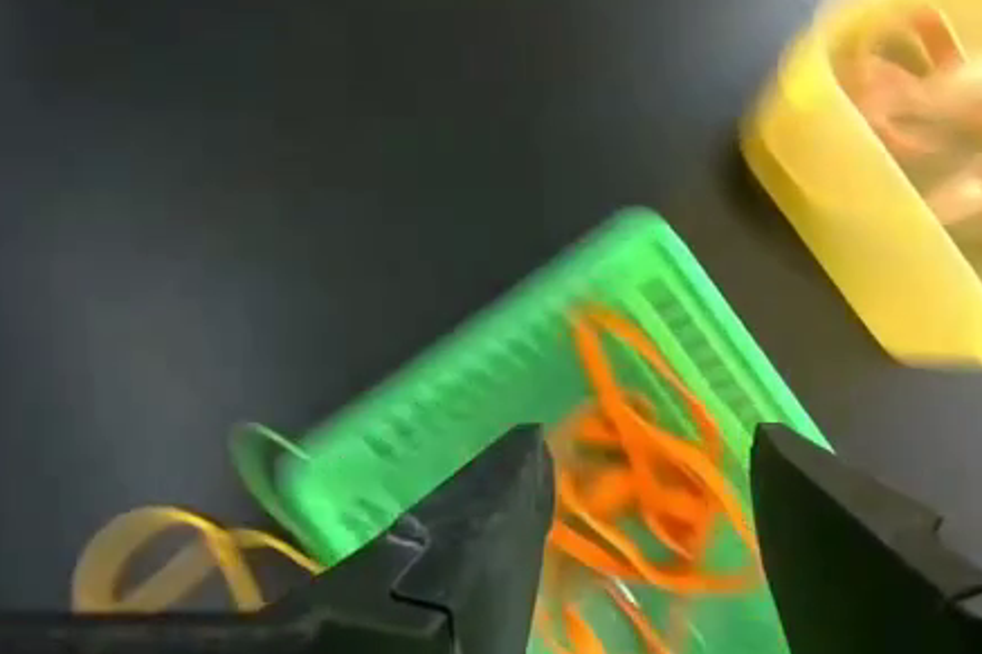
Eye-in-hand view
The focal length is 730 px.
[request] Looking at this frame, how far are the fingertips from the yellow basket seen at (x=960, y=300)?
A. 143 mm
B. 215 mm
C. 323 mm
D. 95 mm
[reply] A
